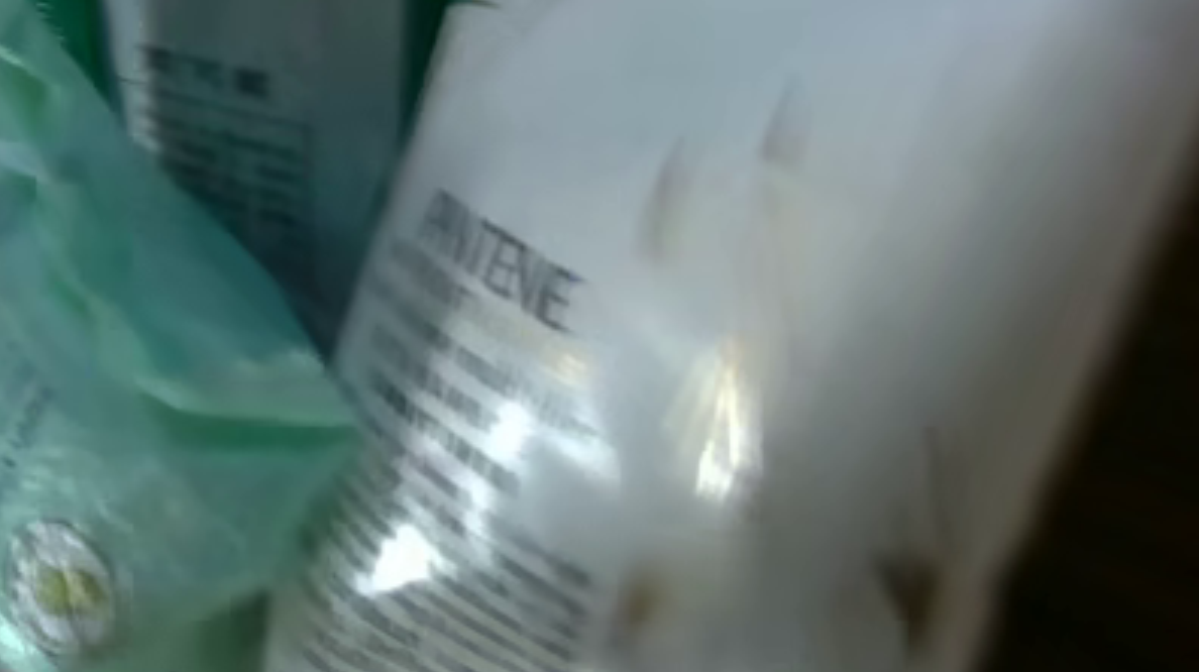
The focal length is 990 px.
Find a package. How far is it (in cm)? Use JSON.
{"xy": [828, 86], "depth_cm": 5.4}
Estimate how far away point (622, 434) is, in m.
0.07
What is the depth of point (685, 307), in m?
0.06
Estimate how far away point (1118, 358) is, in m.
0.08
